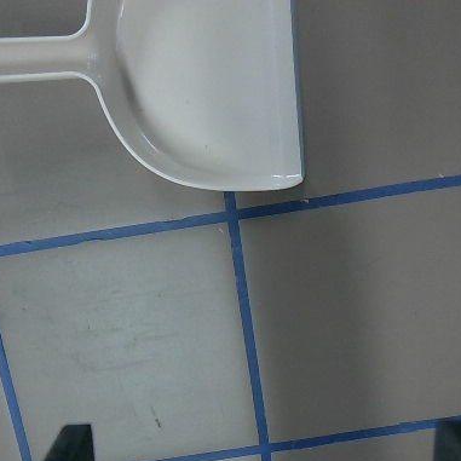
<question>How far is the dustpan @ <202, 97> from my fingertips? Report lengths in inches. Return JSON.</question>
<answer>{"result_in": 15.2}</answer>
